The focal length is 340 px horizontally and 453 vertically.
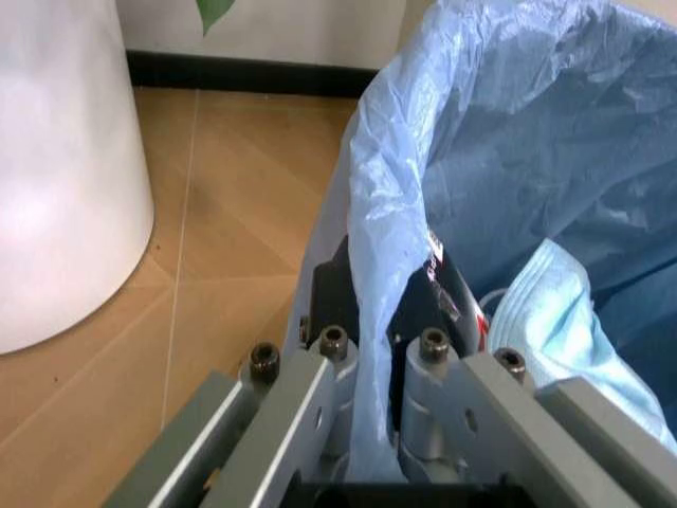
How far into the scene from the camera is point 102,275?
1.543 ft

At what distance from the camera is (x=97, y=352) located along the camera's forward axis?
0.459 metres

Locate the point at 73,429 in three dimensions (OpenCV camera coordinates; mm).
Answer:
(-315, 157, 407)

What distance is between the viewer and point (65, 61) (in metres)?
0.340

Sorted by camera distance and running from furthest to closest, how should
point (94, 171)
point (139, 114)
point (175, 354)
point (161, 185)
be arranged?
point (139, 114) > point (161, 185) > point (175, 354) > point (94, 171)

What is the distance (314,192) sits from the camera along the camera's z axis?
705mm

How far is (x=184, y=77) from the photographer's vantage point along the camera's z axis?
80.8 centimetres

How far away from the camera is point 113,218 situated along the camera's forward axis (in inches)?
18.05

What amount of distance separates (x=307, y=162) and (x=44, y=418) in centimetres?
53.9

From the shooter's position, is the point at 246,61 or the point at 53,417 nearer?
the point at 53,417

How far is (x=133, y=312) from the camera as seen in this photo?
498 millimetres

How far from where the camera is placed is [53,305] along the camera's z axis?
43.1cm

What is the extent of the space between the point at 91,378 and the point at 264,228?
0.309 metres

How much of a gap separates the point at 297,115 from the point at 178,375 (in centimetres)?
54.6

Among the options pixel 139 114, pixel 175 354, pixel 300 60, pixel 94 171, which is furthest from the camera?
pixel 300 60

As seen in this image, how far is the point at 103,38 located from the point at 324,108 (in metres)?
0.556

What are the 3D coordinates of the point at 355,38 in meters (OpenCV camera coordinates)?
(0.050, -0.399, 0.843)

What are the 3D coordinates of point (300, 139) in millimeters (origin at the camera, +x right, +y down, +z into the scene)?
(-81, -200, 793)

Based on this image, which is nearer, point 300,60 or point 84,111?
point 84,111

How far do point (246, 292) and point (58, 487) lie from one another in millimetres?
281

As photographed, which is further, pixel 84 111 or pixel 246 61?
pixel 246 61

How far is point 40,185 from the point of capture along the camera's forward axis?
0.358 meters

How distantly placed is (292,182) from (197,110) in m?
0.276
